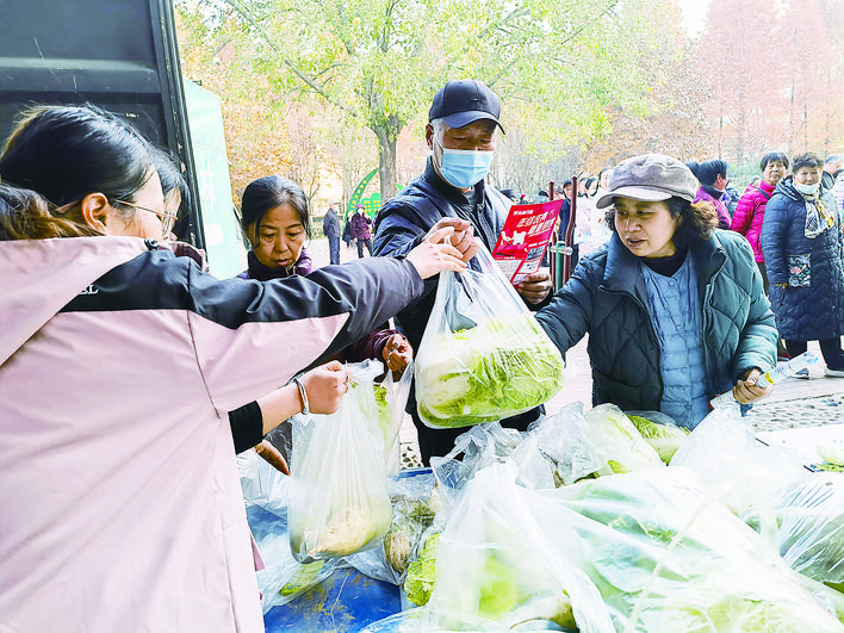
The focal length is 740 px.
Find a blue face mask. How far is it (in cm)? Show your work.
Position in the image: (465, 166)
Opposite edges: (440, 169), (491, 162)
Size in the image = √((491 − 440)² + (169 − 162)²) = 51 px
Real size ≈ 15.0 cm
Distance from the camera = focal length × real size ÷ size in the image = 740 × 15.0 ÷ 51 = 217.6 cm
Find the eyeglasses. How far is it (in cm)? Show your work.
Position in the image: (161, 215)
Opposite edges: (115, 200), (173, 224)
Size in the image = √((173 − 115)² + (224 − 200)²) = 63 px
Real size ≈ 11.6 cm
Distance from the camera = focal length × real size ÷ size in the image = 740 × 11.6 ÷ 63 = 136.3 cm
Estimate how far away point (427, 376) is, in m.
1.60
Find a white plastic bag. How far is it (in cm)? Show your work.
Position in the image: (340, 477)
Opposite edges: (326, 558), (359, 367)
Size in the image = √((359 − 326)² + (558 − 367)²) = 194 px
Real size ≈ 41.3 cm
Distance from the camera = focal length × real size ÷ size in the image = 740 × 41.3 ÷ 194 = 157.5 cm
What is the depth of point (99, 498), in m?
1.09
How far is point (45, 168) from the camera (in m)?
1.16
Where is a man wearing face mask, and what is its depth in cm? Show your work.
Position in the image: (455, 209)
Opposite edges: (445, 452), (459, 80)
Size in the image = √((459 − 445)² + (452 − 80)²) = 372 px
Real size ≈ 107.4 cm
Distance from the camera = focal length × real size ÷ size in the image = 740 × 107.4 ÷ 372 = 213.6 cm
